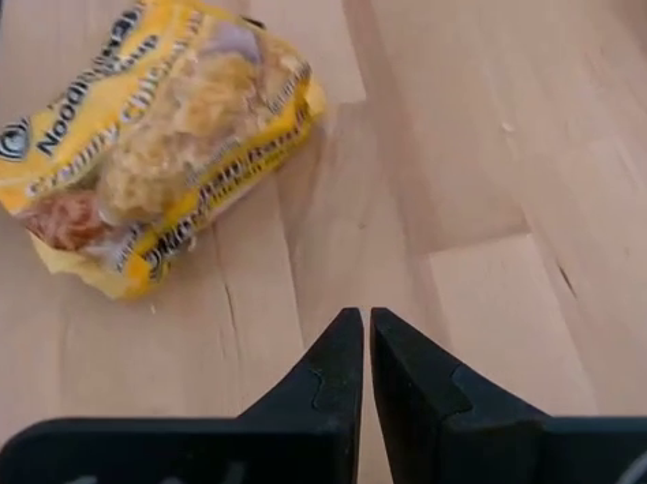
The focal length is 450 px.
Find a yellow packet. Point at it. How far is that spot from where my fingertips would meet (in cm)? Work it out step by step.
Where the fingertips would meet: pixel (370, 325), depth ≈ 10.9 cm
Yellow packet: pixel (116, 171), depth ≈ 15.7 cm
Ahead = object depth − fingertip depth = 15.7 − 10.9 = 4.8 cm
Right of the fingertips ≈ -8.5 cm
Down from the fingertips ≈ -4.6 cm
Straight-line distance = √(ahead² + right² + down²) = √(4.8² + (-8.5)² + (-4.6)²) = 10.8 cm
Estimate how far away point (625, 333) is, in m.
0.149
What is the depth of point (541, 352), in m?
0.151
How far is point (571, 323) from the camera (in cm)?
15.3
